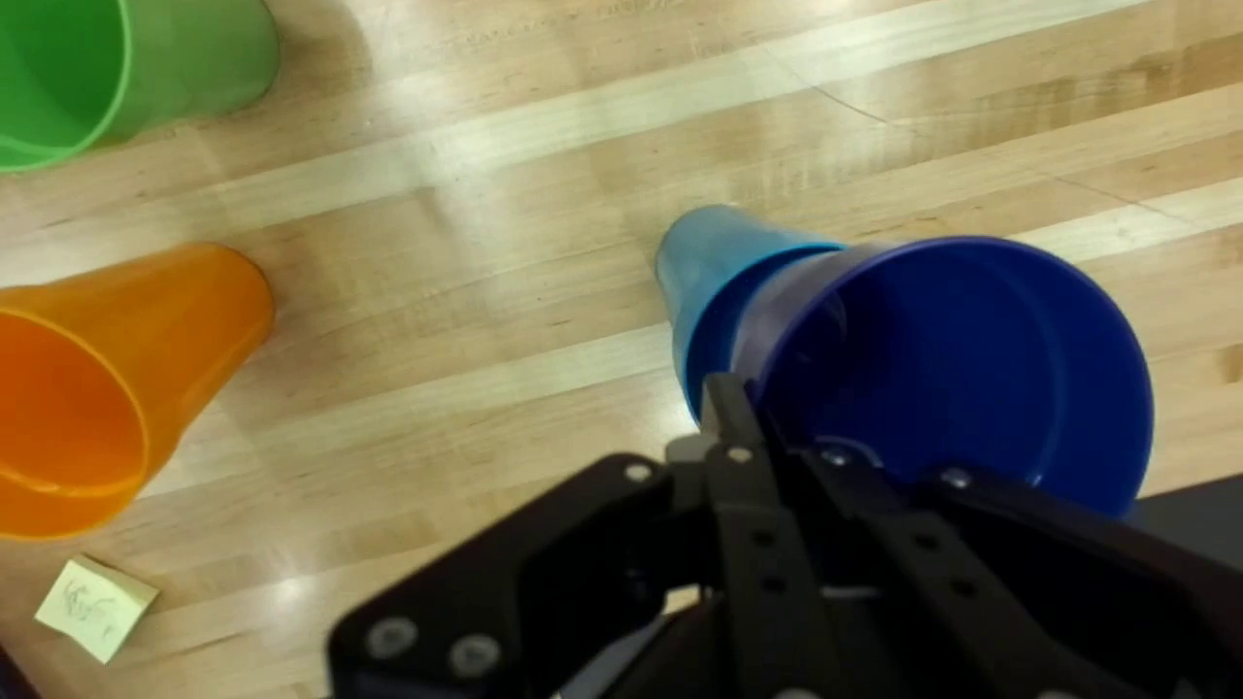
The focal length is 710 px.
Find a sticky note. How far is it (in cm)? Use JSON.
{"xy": [97, 603], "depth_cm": 42.2}
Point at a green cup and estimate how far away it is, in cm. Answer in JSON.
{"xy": [83, 79], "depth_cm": 27.9}
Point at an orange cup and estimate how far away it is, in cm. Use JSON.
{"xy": [131, 336], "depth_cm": 25.0}
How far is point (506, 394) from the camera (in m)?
0.414
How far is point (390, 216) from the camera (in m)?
0.373
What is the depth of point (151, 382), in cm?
24.8
